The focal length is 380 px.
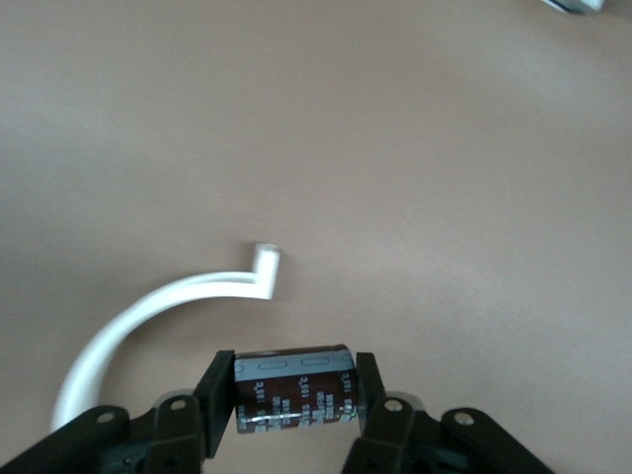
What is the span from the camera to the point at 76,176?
0.654ft

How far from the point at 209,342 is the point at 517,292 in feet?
0.651

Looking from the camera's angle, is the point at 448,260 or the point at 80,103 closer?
the point at 80,103

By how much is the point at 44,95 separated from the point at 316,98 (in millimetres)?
143

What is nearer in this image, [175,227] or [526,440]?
[175,227]

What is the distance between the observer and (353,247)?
0.753 ft

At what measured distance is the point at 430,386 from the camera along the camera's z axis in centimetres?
24.1

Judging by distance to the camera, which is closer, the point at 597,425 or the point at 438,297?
the point at 438,297

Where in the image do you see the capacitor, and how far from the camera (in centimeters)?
[296, 388], 14.1 centimeters

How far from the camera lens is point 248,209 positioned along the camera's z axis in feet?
0.712

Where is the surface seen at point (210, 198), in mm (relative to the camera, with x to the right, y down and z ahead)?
(-60, -24, 213)

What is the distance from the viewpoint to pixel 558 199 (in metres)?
0.258

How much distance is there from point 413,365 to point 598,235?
161 mm

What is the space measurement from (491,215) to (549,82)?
0.100 m

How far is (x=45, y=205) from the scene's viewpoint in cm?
19.7

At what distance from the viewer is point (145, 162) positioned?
0.676 feet

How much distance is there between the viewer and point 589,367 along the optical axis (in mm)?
265

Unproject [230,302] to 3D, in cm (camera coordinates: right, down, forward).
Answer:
(-5.0, 3.5, 21.6)
